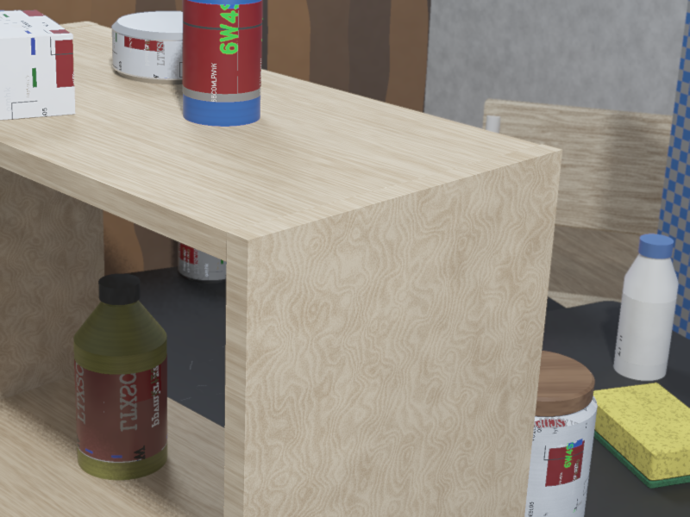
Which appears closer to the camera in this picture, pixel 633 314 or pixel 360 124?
pixel 360 124

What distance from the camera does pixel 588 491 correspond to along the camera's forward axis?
1.033 metres

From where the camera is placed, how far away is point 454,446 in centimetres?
78.4

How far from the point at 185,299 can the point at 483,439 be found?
0.615m

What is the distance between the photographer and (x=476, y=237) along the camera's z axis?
0.741m

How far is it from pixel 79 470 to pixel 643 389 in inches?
18.69

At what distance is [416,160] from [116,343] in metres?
0.317

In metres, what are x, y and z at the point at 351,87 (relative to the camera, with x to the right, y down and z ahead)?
(0.008, -0.202, 1.567)

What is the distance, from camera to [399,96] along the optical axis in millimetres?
1601

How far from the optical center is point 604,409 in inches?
43.19

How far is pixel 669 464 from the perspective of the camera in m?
1.038

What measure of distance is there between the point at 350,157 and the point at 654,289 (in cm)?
53.1

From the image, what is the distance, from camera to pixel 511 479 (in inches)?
33.13

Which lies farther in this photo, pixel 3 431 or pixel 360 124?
pixel 3 431

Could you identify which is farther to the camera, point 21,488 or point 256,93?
point 21,488

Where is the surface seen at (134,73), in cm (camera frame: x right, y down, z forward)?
(-14.1, -12.4, 89.1)

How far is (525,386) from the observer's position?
822 millimetres
